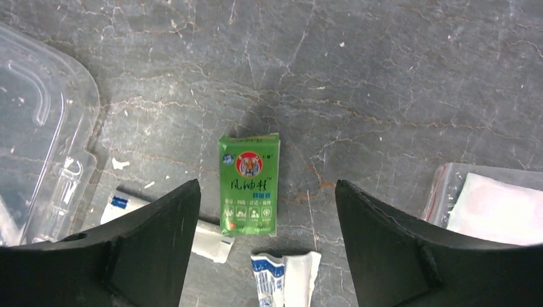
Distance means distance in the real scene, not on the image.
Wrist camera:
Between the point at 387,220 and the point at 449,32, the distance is 14 cm.
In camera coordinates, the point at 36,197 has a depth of 18 cm.
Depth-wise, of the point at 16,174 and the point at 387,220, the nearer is the point at 387,220.
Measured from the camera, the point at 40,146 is 17 cm away.
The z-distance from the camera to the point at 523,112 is 17 cm.
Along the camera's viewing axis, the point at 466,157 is 18 cm out.
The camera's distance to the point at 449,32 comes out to 16 cm.
